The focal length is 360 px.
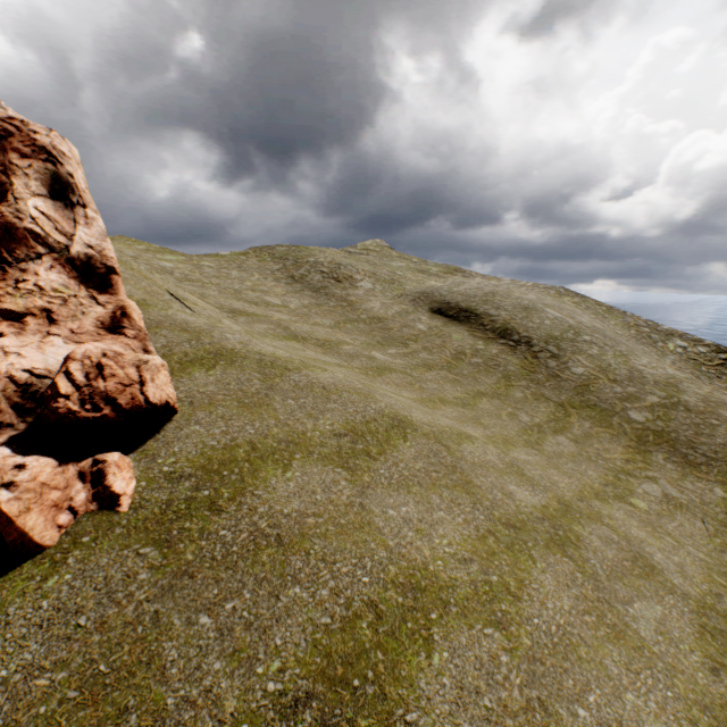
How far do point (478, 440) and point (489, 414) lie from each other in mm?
4921

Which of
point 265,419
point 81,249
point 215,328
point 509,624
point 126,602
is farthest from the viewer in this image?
point 215,328

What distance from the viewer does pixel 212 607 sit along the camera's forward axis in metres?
4.09

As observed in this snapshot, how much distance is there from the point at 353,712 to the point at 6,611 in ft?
12.0

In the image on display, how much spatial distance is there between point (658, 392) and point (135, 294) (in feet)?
74.6

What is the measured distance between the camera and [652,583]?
7.61 m

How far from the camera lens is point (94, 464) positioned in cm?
496

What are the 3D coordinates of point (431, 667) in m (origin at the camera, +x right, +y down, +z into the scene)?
(0.74, 3.34, 3.99)

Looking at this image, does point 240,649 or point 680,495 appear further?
point 680,495

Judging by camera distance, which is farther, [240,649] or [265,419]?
[265,419]

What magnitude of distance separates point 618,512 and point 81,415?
12.9 metres

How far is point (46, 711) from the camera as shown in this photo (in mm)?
3223

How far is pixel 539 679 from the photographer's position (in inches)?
169

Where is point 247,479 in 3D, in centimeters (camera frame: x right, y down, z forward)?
(-176, 176, 551)

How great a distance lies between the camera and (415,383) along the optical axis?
16359mm

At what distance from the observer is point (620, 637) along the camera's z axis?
5.60 meters

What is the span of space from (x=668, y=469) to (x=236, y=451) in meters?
16.4

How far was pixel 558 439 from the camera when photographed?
1490 cm

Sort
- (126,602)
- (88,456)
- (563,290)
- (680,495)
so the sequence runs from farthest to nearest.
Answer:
(563,290) > (680,495) > (88,456) > (126,602)

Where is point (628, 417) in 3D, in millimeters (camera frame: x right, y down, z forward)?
(12154, 2472, 16656)

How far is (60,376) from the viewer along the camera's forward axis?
4.89 metres

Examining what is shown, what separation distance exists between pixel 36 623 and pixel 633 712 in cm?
685

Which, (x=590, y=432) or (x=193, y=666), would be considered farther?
(x=590, y=432)
